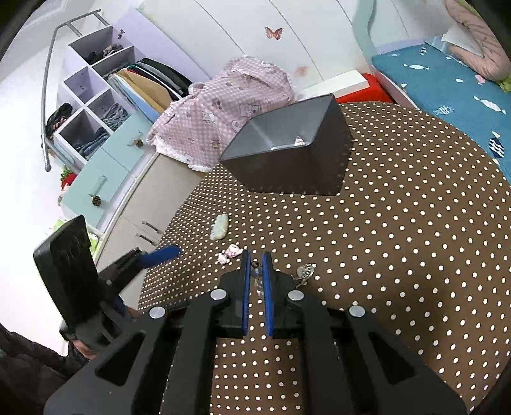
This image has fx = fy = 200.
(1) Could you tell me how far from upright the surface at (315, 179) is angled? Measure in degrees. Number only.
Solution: 0
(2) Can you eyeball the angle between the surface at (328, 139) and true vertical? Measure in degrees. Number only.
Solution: 1
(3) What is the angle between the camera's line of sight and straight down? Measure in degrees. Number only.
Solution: 54
